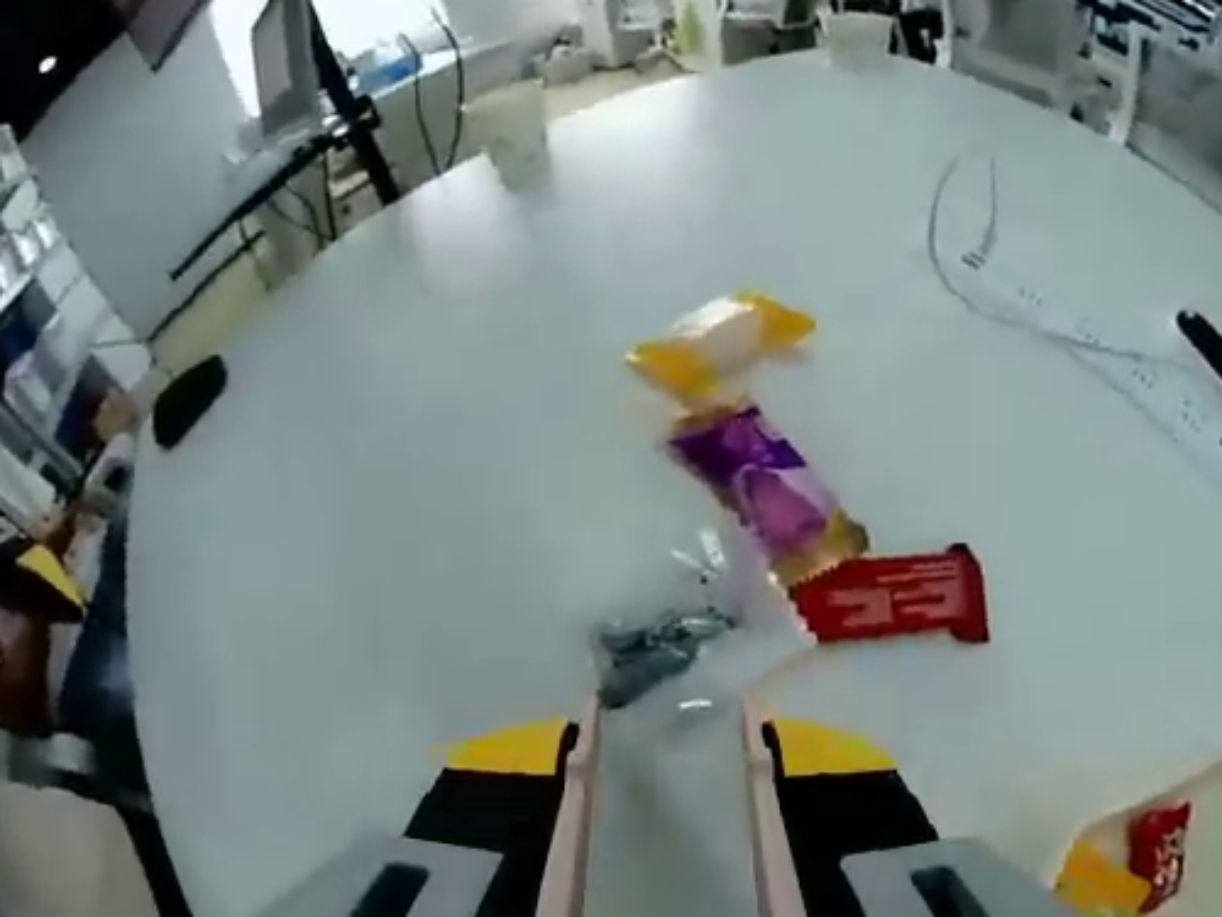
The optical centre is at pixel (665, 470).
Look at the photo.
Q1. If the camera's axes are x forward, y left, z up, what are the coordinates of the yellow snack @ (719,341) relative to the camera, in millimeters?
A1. (216, -22, 61)

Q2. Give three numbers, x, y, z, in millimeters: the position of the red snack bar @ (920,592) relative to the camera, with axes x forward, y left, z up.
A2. (157, -84, -37)

